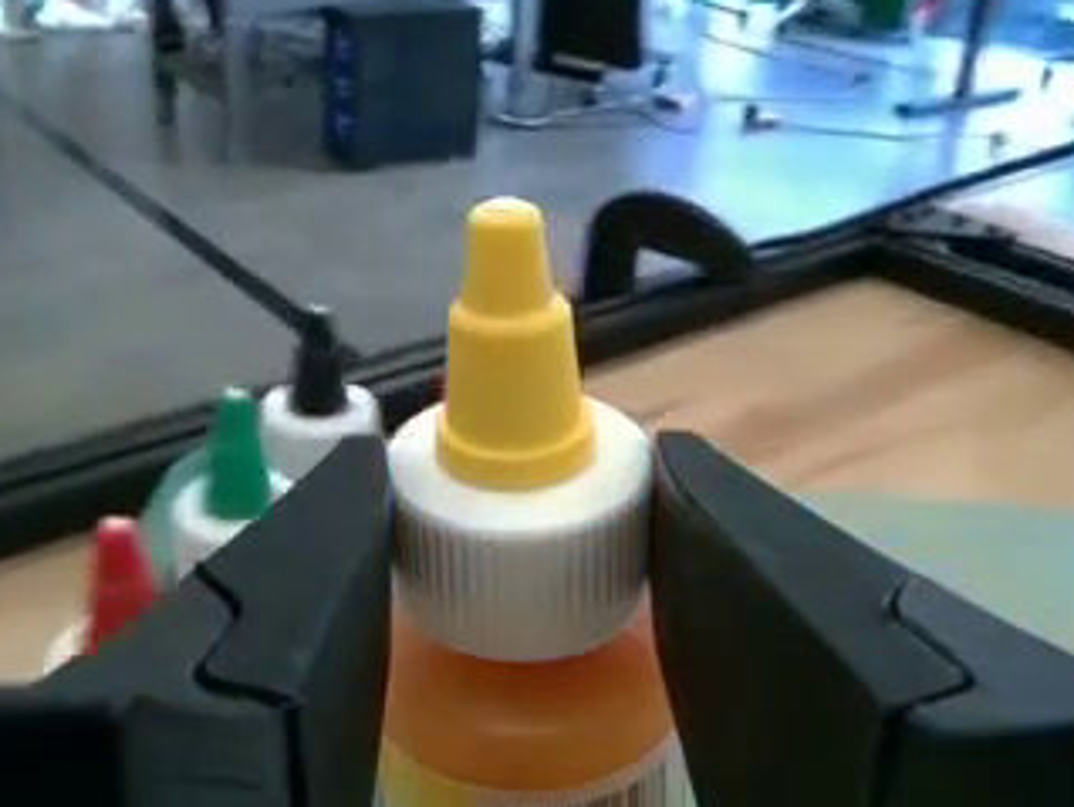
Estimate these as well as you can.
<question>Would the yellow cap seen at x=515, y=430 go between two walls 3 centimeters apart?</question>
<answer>yes</answer>
